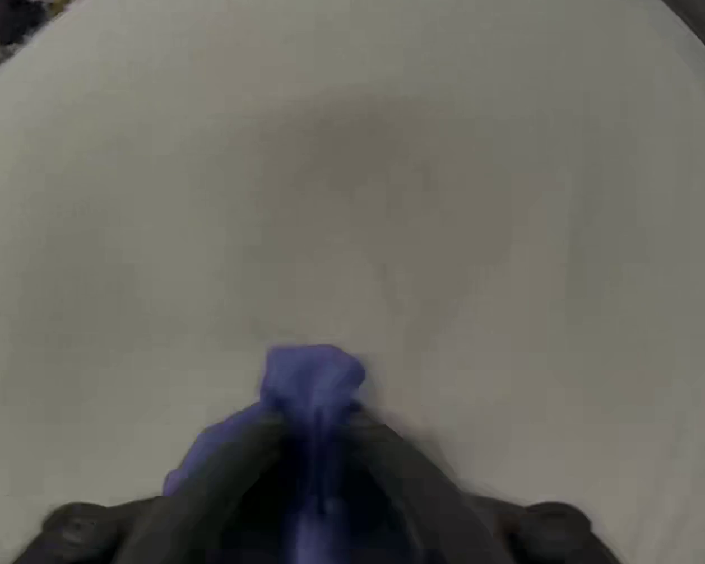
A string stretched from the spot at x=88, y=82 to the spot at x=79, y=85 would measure 0.7 inches.
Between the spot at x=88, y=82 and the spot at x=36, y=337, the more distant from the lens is the spot at x=88, y=82.
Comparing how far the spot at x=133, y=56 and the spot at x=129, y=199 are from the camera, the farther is the spot at x=133, y=56.
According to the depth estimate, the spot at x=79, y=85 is 7.9 inches from the camera.
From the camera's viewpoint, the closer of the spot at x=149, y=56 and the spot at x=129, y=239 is the spot at x=129, y=239.
